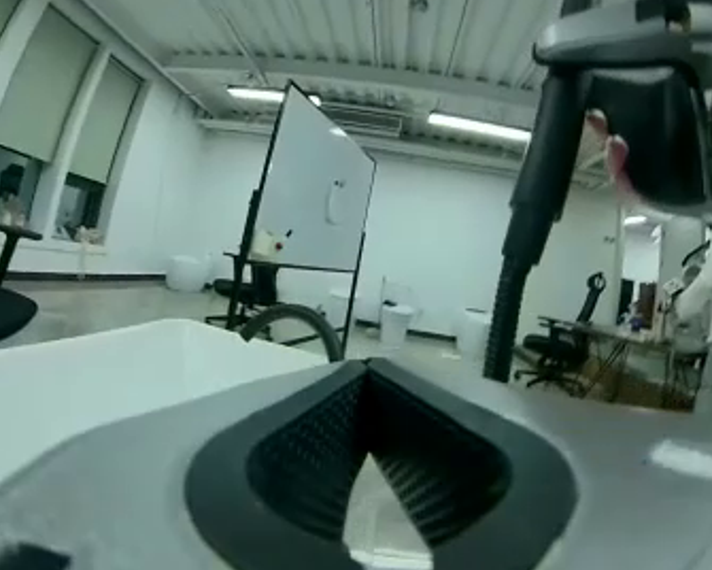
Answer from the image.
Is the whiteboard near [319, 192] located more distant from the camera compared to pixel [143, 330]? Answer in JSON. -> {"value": true}
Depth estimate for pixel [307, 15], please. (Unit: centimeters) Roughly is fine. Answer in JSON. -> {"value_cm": 208}
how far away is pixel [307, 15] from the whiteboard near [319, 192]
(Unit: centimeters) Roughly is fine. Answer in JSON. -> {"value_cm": 177}
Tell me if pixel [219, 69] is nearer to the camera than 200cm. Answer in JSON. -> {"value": false}
